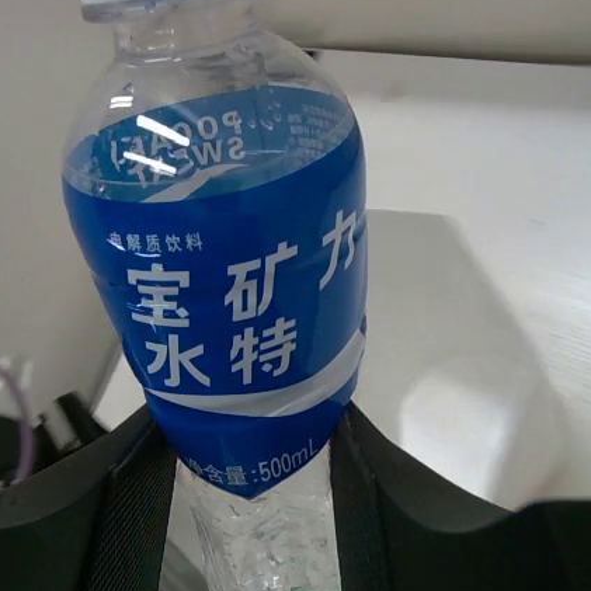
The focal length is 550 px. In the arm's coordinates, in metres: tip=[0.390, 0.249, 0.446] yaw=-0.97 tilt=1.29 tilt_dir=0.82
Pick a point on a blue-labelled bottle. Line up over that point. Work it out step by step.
Blue-labelled bottle: pixel (215, 155)
Going straight down, the gripper lands at: (561, 485)
Offset right in the picture ≈ 0.043 m (measured parallel to the ground, though from here the point appears left of the landing spot)
Offset up in the picture ≈ 0.019 m
Picture right, in the arm's axes = (cos(yaw), sin(yaw)) = (cos(-0.97), sin(-0.97)) = (0.565, -0.825)
Picture up, in the arm's axes = (-sin(yaw), cos(yaw)) = (0.825, 0.565)
Move = offset right * picture right + offset up * picture up = 0.043 * (0.565, -0.825) + 0.019 * (0.825, 0.565) = (0.040, -0.025) m
New position = tip + move = (0.390, 0.249) + (0.040, -0.025) = (0.430, 0.224) m
Distance to move = sqrt(0.040^2 + (-0.025)^2) = 0.047 m
Already lined up (within 0.02 m)? 0.047 >= 0.02, so no
